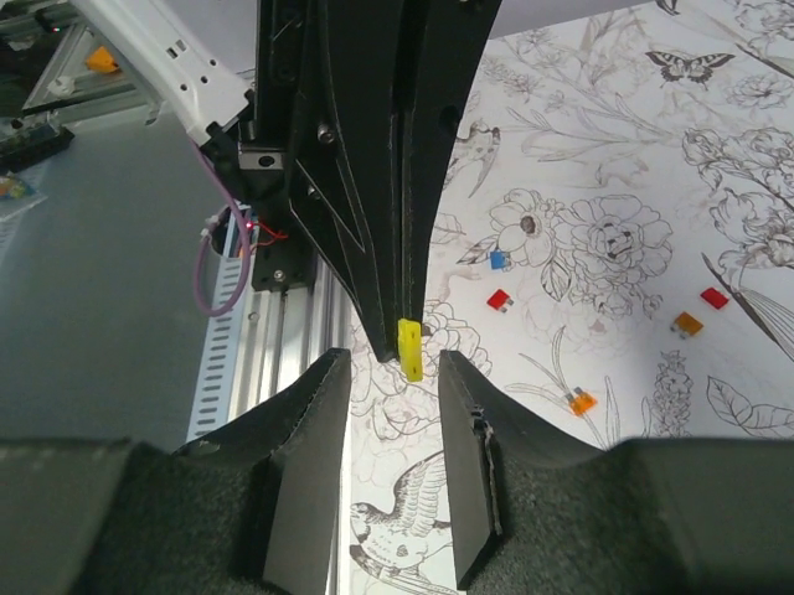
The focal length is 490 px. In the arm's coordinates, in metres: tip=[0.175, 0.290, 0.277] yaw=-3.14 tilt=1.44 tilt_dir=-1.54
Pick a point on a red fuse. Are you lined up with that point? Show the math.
Red fuse: pixel (500, 300)
Going straight down, the gripper lands at: (466, 506)
Offset right in the picture ≈ 0.045 m
Offset up in the picture ≈ 0.180 m
Picture right, in the arm's axes = (cos(yaw), sin(yaw)) = (cos(-3.14), sin(-3.14)) = (-1.000, -0.002)
Picture up, in the arm's axes = (-sin(yaw), cos(yaw)) = (0.002, -1.000)
Move = offset right × picture right + offset up × picture up = 0.045 × (-1.000, -0.002) + 0.180 × (0.002, -1.000) = (-0.045, -0.180) m
Target = tip + move = (0.175, 0.290) + (-0.045, -0.180) = (0.130, 0.110) m
Length of the move = √((-0.045)² + (-0.180)²) = 0.186 m
Lined up (within 0.02 m)? 0.186 ≥ 0.02, so no
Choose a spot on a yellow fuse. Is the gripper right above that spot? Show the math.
Yellow fuse: pixel (410, 329)
Going straight down, the gripper lands at: (466, 506)
Offset right in the picture ≈ 0.007 m, ignoring height (the point only appears left of the landing spot because of the viewpoint)
Offset up in the picture ≈ 0.014 m
Picture right, in the arm's axes = (cos(yaw), sin(yaw)) = (cos(-3.14), sin(-3.14)) = (-1.000, -0.002)
Picture up, in the arm's axes = (-sin(yaw), cos(yaw)) = (0.002, -1.000)
Move = offset right × picture right + offset up × picture up = 0.007 × (-1.000, -0.002) + 0.014 × (0.002, -1.000) = (-0.007, -0.014) m
Target = tip + move = (0.175, 0.290) + (-0.007, -0.014) = (0.168, 0.276) m
Length of the move = √((-0.007)² + (-0.014)²) = 0.016 m
Lined up (within 0.02 m)? 0.016 < 0.02, so yes
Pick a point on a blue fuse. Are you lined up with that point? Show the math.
Blue fuse: pixel (500, 260)
Going straight down, the gripper lands at: (466, 506)
Offset right in the picture ≈ 0.049 m
Offset up in the picture ≈ 0.225 m
Picture right, in the arm's axes = (cos(yaw), sin(yaw)) = (cos(-3.14), sin(-3.14)) = (-1.000, -0.002)
Picture up, in the arm's axes = (-sin(yaw), cos(yaw)) = (0.002, -1.000)
Move = offset right × picture right + offset up × picture up = 0.049 × (-1.000, -0.002) + 0.225 × (0.002, -1.000) = (-0.049, -0.225) m
Target = tip + move = (0.175, 0.290) + (-0.049, -0.225) = (0.126, 0.065) m
Length of the move = √((-0.049)² + (-0.225)²) = 0.230 m
Lined up (within 0.02 m)? 0.230 ≥ 0.02, so no
